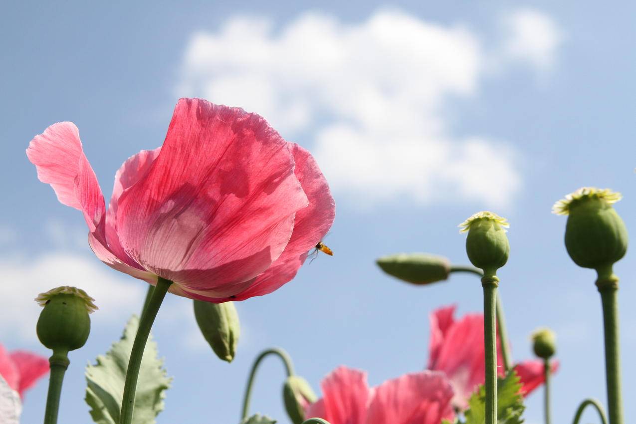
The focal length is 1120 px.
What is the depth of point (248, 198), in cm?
44.4
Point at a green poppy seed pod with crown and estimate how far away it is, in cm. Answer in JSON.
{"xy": [593, 228], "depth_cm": 42.8}
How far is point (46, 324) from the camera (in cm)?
45.1
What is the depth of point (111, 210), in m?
0.45
